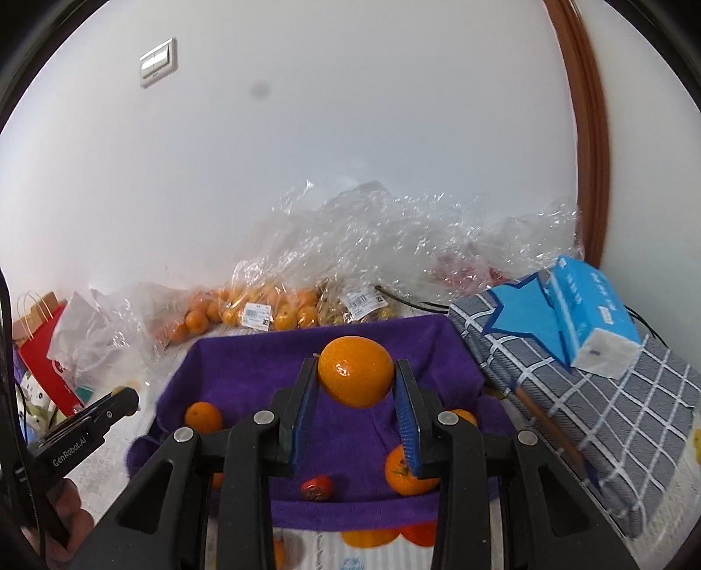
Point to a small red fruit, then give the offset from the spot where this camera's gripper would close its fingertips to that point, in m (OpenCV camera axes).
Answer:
[316, 487], offset (-0.030, 0.103, 0.033)

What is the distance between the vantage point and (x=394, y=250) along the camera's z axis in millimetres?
399

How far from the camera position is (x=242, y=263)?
428 millimetres

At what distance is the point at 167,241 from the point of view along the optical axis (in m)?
0.425

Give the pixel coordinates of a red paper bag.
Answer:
[44,364]

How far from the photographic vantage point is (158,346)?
316 mm

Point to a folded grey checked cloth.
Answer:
(614, 416)

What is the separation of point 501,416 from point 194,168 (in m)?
0.541

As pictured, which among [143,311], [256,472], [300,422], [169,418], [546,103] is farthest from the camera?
[546,103]

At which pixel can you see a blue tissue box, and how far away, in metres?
(587, 316), 0.192 metres

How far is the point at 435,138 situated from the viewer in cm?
36.4

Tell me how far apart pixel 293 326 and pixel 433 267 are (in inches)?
8.71

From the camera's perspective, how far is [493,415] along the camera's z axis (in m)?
0.181

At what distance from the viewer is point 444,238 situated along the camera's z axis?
399 millimetres

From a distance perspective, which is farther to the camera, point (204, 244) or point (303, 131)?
point (204, 244)

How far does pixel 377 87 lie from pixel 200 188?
1.113ft

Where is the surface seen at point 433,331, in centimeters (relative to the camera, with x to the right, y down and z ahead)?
(8.5, 3.7, 28.9)

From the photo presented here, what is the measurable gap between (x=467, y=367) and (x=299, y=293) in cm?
25.8

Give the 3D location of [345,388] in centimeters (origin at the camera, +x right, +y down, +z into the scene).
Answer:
(-0.4, 3.5, 10.1)

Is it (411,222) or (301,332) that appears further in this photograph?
(411,222)

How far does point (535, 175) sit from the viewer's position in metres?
0.383
